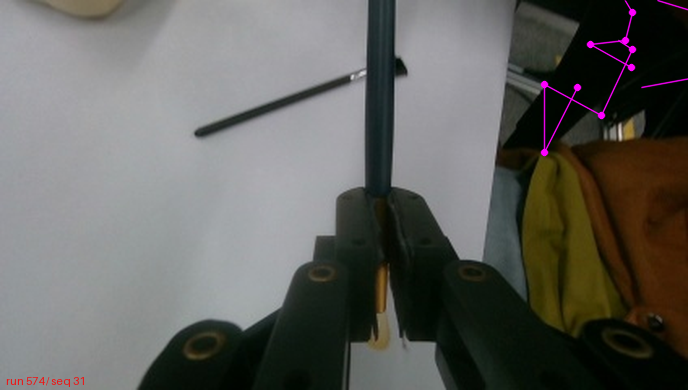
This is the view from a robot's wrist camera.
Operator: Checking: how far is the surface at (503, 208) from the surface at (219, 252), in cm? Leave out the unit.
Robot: 23.6
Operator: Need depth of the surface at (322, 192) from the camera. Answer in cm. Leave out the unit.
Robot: 21.8
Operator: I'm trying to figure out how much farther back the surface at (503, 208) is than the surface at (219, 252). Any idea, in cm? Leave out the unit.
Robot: 11.3
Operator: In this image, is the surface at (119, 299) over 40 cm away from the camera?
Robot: nope
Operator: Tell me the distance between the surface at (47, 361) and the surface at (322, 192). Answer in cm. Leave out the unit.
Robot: 15.4
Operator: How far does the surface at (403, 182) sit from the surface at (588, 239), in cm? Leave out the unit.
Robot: 15.4
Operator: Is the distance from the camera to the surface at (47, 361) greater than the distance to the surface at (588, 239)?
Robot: nope
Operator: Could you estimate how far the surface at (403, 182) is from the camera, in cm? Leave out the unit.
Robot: 23.4
